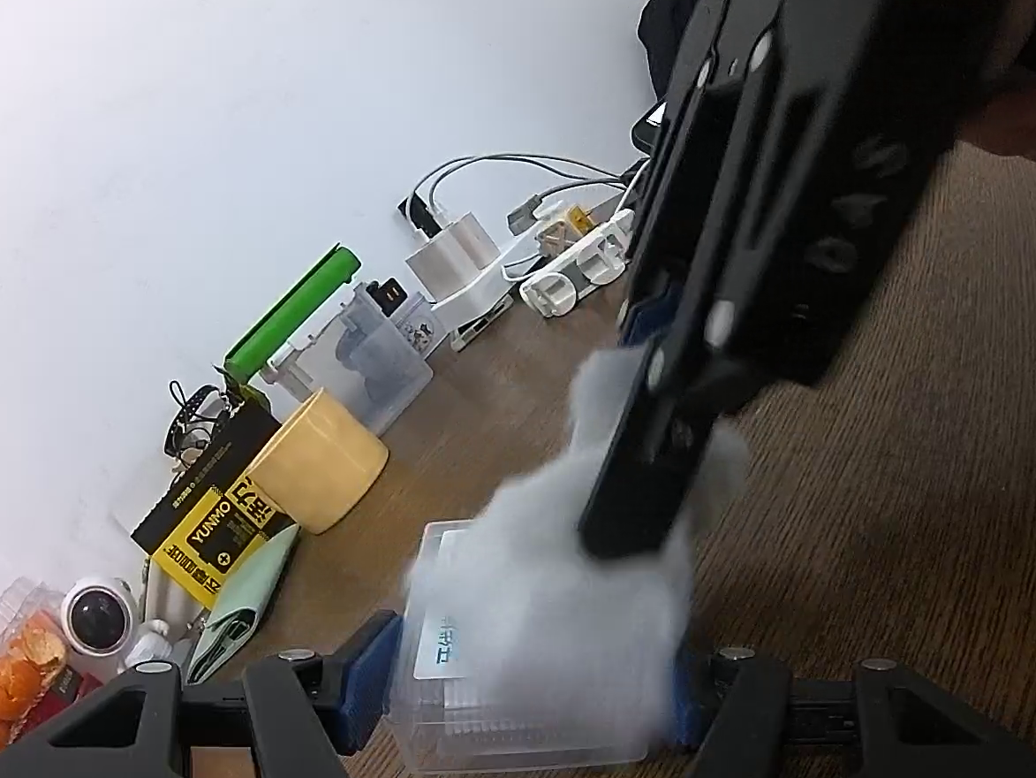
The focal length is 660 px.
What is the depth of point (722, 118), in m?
0.123
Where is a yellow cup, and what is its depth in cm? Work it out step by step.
Location: (322, 461)
Edges: (280, 506), (357, 422)
Span in the image = √((357 - 280)² + (506 - 422)²) = 114 px
Physical span ≈ 9.1 cm
Depth = focal length · physical span / span in the image = 660 · 9.1 / 114 = 52.7 cm
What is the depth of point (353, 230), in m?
0.771
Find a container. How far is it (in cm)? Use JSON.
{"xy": [445, 732], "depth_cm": 13.2}
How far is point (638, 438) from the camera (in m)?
0.116
